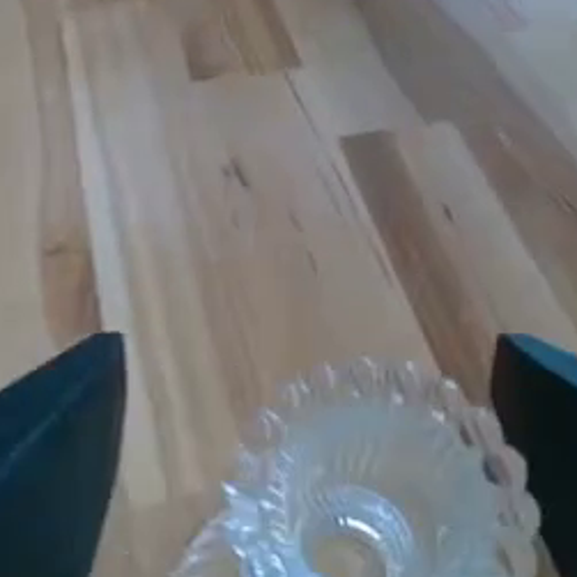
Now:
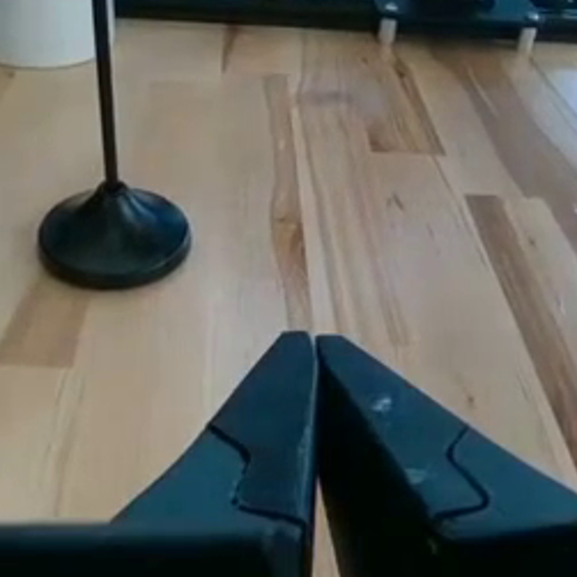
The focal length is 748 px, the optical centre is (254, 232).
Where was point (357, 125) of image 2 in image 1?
[166, 34]
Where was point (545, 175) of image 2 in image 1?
[448, 78]
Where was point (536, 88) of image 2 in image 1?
out of view
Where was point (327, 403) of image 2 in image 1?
on the gripper
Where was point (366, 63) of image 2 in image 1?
out of view
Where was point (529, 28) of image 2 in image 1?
out of view
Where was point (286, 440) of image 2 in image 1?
on the gripper
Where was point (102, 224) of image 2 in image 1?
out of view
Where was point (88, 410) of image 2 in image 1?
out of view
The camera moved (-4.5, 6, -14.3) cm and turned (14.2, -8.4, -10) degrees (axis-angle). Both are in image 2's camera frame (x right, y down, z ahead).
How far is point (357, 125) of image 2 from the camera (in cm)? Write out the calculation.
Match in image 1: (166, 34)
Lens distortion: small
With the camera's turn undone = (166, 34) rotated by (-14.2, 8.4, 10) degrees = (296, 221)
Disparity in y = 221 - 125 = 96 px
Pixels from centre = 221 - 232 = -11 px
Depth = (focal length * move down - pixels from centre * move ahead) / disparity = (748 * 6 - (-11) * (-14.3)) / 96 = (4488 - 157.3) / 96 = 4330.7 / 96 = 45.1 cm
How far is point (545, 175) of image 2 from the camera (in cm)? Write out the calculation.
Match in image 1: (448, 78)
Lens distortion: small
With the camera's turn undone = (448, 78) rotated by (-14.2, 8.4, 10) degrees = (575, 309)
Disparity in y = 309 - 175 = 134 px
Pixels from centre = 309 - 232 = 77 px
Depth = (focal length * move down - pixels from centre * move ahead) / disparity = (748 * 6 - 77 * (-14.3)) / 134 = (4488 - (-1101.1)) / 134 = 5589.1 / 134 = 41.7 cm
